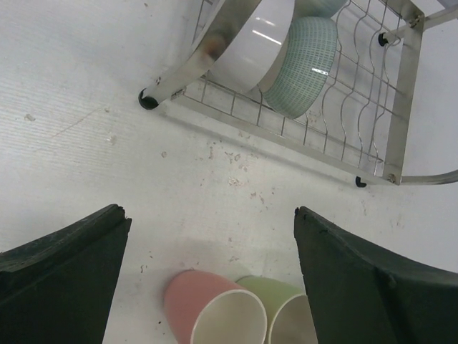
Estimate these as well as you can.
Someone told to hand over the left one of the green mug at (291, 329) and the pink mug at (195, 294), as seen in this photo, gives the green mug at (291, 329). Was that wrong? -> Yes
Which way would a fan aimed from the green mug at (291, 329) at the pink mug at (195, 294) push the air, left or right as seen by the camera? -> Left
